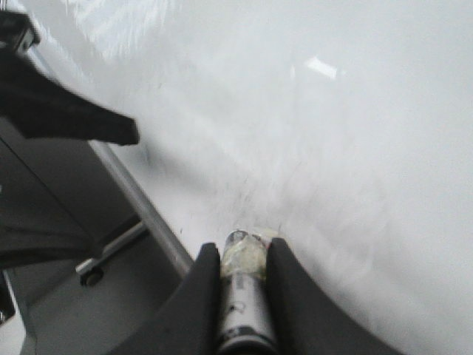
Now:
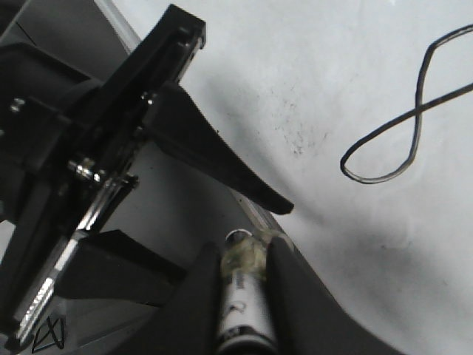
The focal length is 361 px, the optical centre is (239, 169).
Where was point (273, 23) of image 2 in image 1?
[222, 124]
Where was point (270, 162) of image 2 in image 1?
hidden
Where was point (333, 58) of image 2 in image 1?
[276, 152]
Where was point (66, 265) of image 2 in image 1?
out of view
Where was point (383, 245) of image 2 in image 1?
hidden
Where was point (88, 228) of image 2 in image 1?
moved
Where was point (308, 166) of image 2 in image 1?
hidden
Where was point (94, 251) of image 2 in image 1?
moved
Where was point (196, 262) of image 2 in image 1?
on the gripper
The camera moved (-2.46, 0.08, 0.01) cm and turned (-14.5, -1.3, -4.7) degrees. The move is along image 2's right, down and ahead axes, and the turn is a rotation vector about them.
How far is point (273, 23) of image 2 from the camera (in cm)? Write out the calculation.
Match in image 1: (222, 124)
Lens distortion: small
With the camera's turn undone = (222, 124) rotated by (14.5, 1.3, 4.7) degrees = (237, 25)
Parallax in x = 237 − 273 = -36 px
Pixels from centre = 237 − 239 = -2 px
Depth = (focal length × move right − pixels from centre × move ahead) / parallax = (361 × (-2.46) − (-2) × 0.01) / (-36) = (-888.06 − (-0.02)) / (-36) = -888.04 / (-36) = 24.7 cm
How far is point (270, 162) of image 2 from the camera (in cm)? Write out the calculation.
Match in image 1: hidden, so can't triangulate
Depth by eye ≈ 26.7 cm
